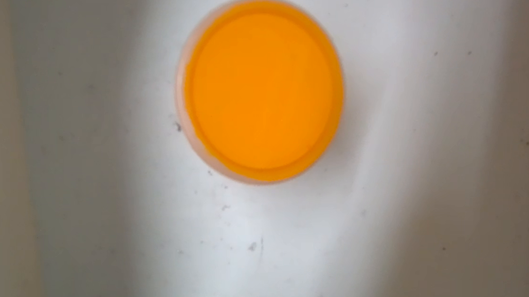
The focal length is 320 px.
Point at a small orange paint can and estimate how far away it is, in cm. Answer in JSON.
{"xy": [260, 87], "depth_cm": 6.5}
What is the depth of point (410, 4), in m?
0.10
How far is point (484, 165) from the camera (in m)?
0.11
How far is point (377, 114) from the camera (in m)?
0.10
